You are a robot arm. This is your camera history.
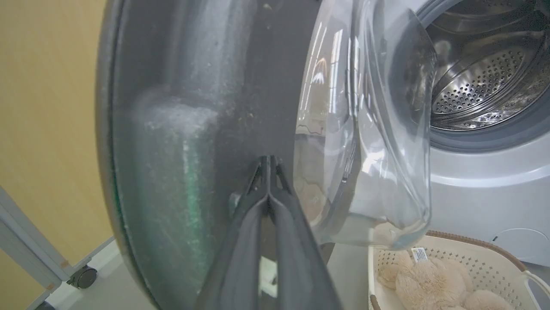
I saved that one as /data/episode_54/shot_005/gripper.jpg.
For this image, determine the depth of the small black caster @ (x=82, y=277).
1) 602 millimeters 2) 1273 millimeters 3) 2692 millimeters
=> 1
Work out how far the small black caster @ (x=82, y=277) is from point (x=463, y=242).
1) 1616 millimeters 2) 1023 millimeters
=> 2
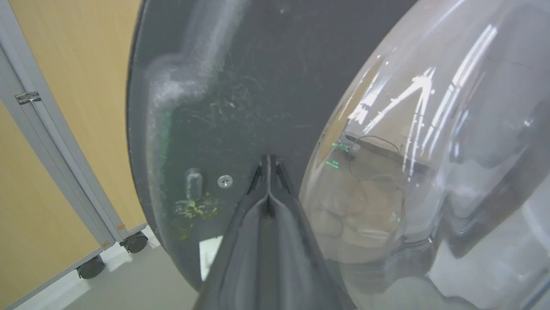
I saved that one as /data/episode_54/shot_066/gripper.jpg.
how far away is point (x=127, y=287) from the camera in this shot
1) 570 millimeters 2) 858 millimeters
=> 1
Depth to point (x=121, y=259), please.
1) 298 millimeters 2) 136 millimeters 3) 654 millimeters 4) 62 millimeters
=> 3
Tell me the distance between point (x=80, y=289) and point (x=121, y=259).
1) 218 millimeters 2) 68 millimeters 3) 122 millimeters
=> 3
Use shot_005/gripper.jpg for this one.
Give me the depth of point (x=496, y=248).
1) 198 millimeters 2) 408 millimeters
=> 2
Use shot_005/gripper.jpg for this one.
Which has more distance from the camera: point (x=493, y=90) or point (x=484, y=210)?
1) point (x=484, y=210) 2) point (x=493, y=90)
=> 1
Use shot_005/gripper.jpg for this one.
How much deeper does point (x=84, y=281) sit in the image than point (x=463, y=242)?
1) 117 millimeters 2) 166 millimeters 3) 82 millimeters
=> 2
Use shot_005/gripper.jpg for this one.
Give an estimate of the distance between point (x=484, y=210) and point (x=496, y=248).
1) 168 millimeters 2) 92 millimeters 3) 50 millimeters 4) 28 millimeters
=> 2
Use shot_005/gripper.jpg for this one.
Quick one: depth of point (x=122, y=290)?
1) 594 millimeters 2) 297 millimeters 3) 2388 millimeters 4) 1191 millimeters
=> 1
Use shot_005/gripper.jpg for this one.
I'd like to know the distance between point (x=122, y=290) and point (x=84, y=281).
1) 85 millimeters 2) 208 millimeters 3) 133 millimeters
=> 3
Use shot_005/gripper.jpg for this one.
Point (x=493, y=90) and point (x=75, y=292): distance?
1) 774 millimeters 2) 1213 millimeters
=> 2
